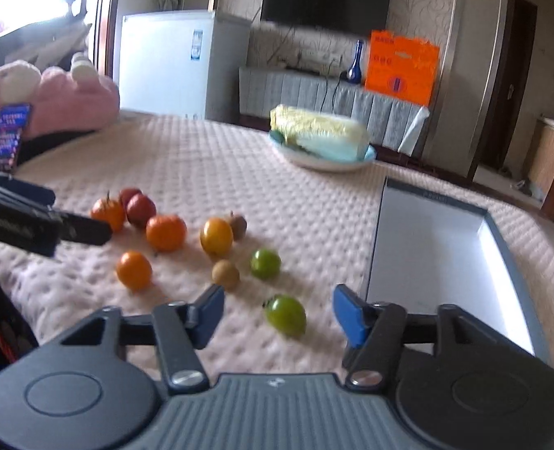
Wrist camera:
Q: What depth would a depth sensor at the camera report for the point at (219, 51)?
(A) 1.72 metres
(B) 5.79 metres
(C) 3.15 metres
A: (A)
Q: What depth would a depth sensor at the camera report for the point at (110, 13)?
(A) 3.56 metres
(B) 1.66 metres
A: (B)
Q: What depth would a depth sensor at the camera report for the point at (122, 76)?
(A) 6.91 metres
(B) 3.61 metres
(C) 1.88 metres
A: (C)
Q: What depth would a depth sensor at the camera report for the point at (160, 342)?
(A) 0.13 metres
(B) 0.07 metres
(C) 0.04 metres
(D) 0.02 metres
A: (B)
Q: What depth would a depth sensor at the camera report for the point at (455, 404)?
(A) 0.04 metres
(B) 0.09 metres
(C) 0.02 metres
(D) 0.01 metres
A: (A)
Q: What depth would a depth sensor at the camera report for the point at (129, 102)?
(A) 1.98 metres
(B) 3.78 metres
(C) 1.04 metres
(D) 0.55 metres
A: (A)
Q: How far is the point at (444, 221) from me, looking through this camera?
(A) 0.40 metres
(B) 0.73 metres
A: (A)
